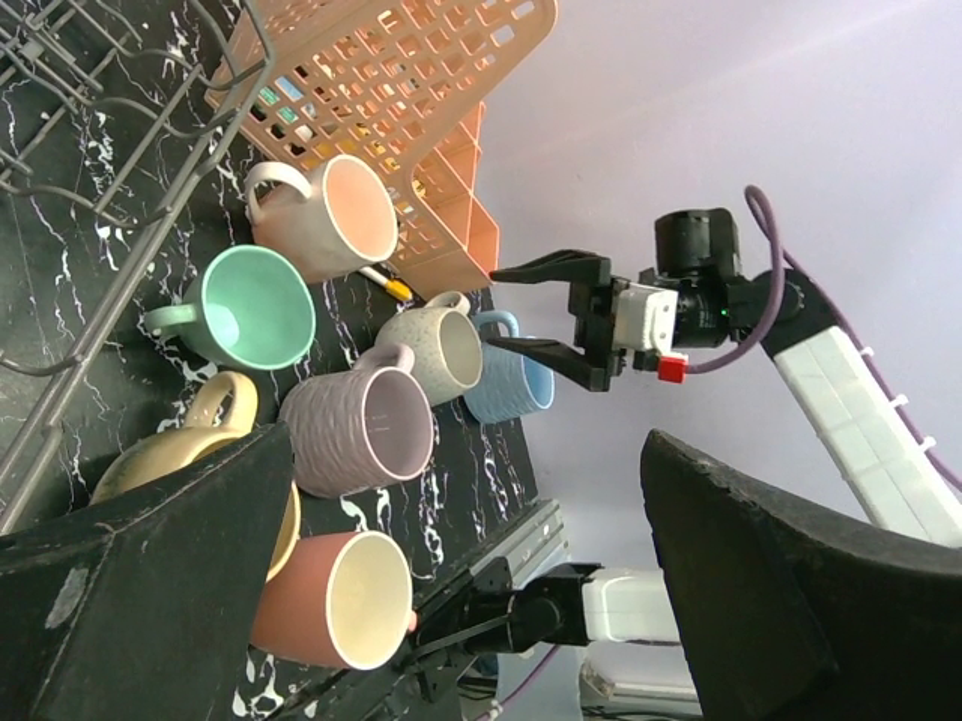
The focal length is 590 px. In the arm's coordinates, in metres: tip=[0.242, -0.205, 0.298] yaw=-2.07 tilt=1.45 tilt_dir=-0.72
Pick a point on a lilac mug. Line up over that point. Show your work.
Lilac mug: pixel (363, 421)
Going straight down, the gripper lands: left of the picture
Offset right in the picture ~ 0.181 m
Offset up in the picture ~ 0.098 m
Picture right, in the arm's axes = (cos(yaw), sin(yaw)) = (cos(-2.07), sin(-2.07)) = (-0.479, -0.878)
Picture up, in the arm's axes = (-sin(yaw), cos(yaw)) = (0.878, -0.479)
Move = offset right * picture right + offset up * picture up = 0.181 * (-0.479, -0.878) + 0.098 * (0.878, -0.479) = (-0.001, -0.206) m
Target = tip + move = (0.242, -0.205) + (-0.001, -0.206) = (0.241, -0.411) m
Distance to move = sqrt((-0.001)**2 + (-0.206)**2) = 0.206 m
Lined up already (within 0.02 m)? 0.206 >= 0.02, so no
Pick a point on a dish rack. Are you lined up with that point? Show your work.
Dish rack: pixel (65, 45)
Going straight down, the gripper lands: left of the picture
Offset right in the picture ~ -0.040 m, after correcting for the viewing angle (in raw pixels, the point is right of the landing spot)
Offset up in the picture ~ 0.297 m
Picture right, in the arm's axes = (cos(yaw), sin(yaw)) = (cos(-2.07), sin(-2.07)) = (-0.479, -0.878)
Picture up, in the arm's axes = (-sin(yaw), cos(yaw)) = (0.878, -0.479)
Move = offset right * picture right + offset up * picture up = -0.040 * (-0.479, -0.878) + 0.297 * (0.878, -0.479) = (0.280, -0.107) m
Target = tip + move = (0.242, -0.205) + (0.280, -0.107) = (0.522, -0.312) m
Distance to move = sqrt(0.280**2 + (-0.107)**2) = 0.300 m
Lined up (within 0.02 m)? 0.300 >= 0.02, so no
